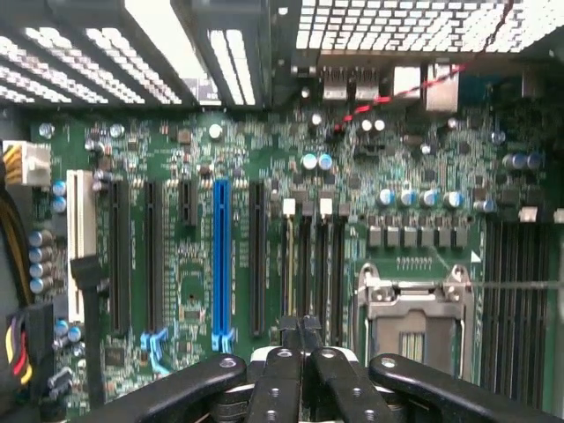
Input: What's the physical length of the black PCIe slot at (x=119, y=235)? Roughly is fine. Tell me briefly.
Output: Roughly 91 mm.
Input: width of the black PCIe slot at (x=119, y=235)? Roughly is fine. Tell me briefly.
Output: It's about 12 mm across.
